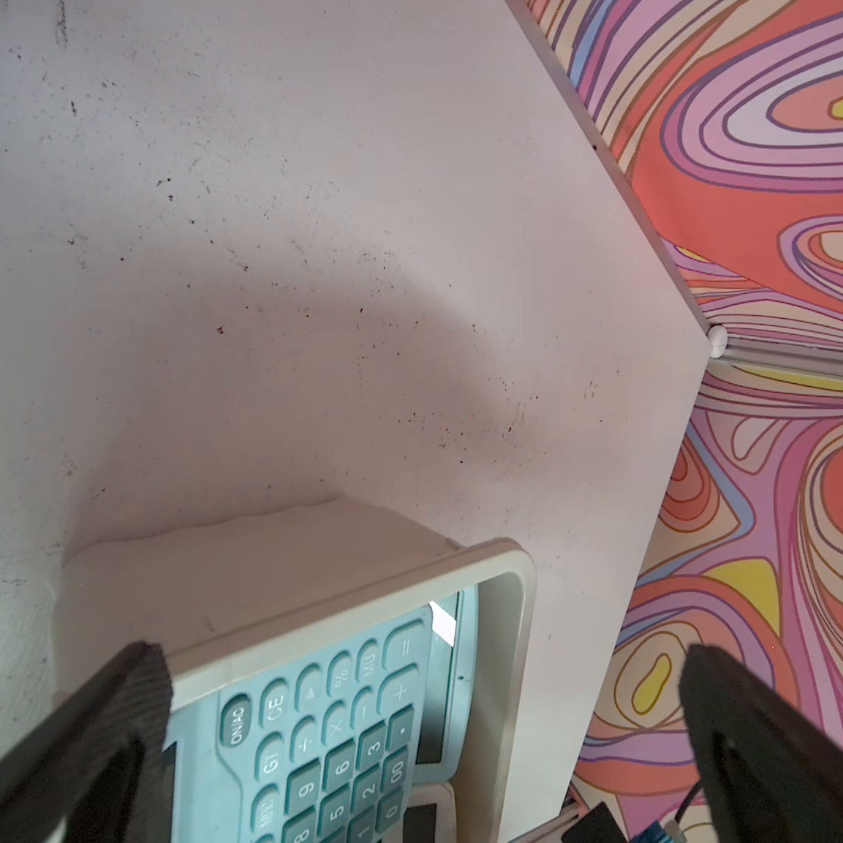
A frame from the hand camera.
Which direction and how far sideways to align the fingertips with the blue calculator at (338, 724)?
4.7 centimeters to the left
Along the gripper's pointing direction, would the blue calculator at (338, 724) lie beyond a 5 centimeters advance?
yep
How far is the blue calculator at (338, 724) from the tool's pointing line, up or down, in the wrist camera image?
11.9 centimeters down
